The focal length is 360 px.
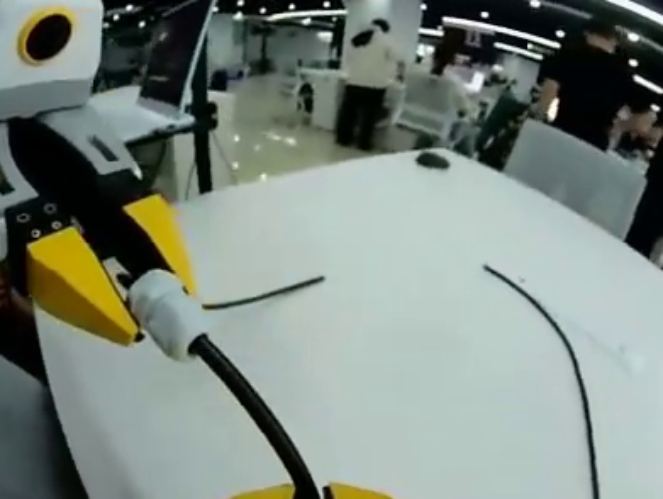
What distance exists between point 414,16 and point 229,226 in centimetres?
629.0

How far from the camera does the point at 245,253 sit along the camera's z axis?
0.48 m

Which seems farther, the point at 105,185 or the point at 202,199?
the point at 202,199

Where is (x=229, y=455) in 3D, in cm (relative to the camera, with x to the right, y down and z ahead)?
(-7.7, 15.7, 23.5)

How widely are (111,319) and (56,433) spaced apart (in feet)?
0.85

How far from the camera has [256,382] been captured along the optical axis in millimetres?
301

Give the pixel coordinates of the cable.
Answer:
(251, 404)

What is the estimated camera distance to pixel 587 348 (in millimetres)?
395

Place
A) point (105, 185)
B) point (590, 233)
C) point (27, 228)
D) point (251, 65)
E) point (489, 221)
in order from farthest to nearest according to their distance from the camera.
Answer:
point (251, 65), point (590, 233), point (489, 221), point (105, 185), point (27, 228)

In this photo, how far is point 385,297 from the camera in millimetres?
430

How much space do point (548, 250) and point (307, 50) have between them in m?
5.79

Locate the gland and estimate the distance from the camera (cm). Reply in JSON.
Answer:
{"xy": [167, 313], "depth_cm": 10.1}

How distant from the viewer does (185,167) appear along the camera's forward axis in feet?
6.37

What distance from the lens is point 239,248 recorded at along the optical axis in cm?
48.8

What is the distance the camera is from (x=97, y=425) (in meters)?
0.23

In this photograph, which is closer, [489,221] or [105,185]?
[105,185]

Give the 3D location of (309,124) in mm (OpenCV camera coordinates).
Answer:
(-255, -1622, 4452)

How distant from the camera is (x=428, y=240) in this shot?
0.58 m

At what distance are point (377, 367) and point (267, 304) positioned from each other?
0.468ft
